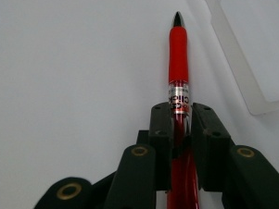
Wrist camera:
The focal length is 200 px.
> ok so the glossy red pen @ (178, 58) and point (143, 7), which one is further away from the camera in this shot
point (143, 7)
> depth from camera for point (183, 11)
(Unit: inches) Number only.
5.6
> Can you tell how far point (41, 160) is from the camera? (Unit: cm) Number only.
11.6
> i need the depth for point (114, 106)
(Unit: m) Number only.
0.122
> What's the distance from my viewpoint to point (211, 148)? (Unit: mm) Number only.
65
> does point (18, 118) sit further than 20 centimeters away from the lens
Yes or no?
No.
